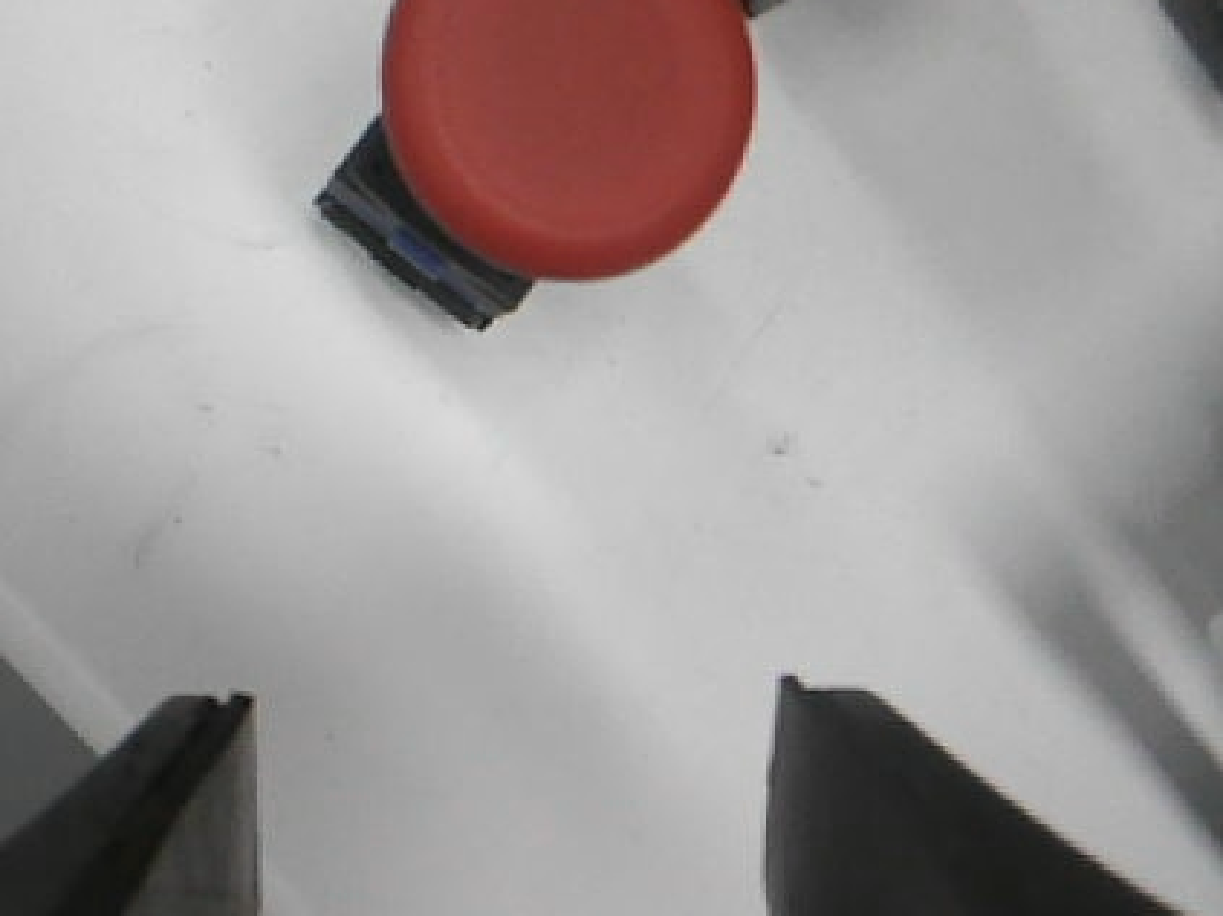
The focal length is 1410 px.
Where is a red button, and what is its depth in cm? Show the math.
Location: (571, 53)
Edge pixels: (383, 83), (753, 83)
Size in the image = 753 − 383 = 370 px
Physical size ≈ 3.8 cm
Depth = focal length × physical size / size in the image = 1410 × 3.8 / 370 = 14.5 cm
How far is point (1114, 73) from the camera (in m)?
0.231
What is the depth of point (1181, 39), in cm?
23.3
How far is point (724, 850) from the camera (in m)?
0.226
